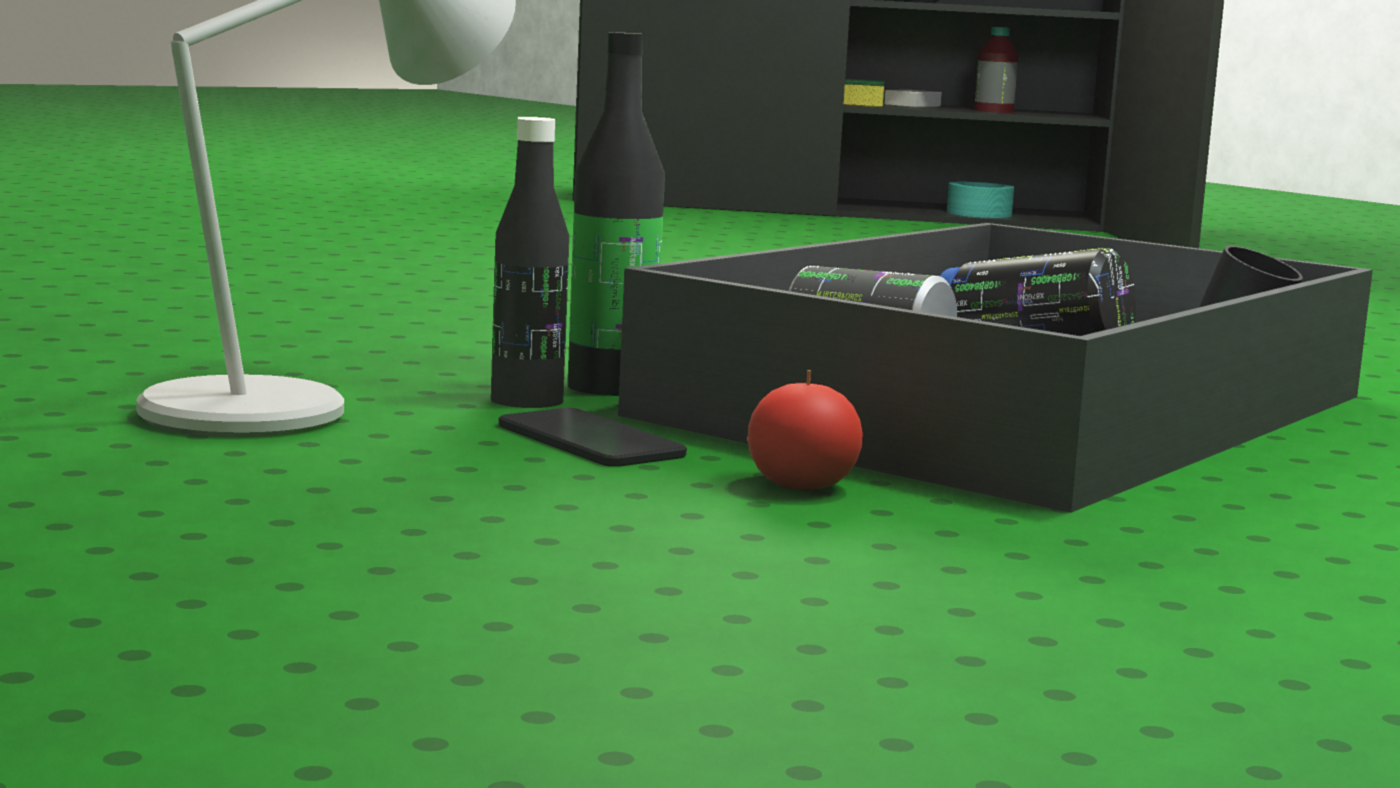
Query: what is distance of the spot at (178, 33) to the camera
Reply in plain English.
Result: It's about 136 centimetres away.
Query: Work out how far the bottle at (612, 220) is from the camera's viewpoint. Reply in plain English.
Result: The bottle at (612, 220) sits about 158 centimetres away.
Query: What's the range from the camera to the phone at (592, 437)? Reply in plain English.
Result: Estimated at 142 centimetres.
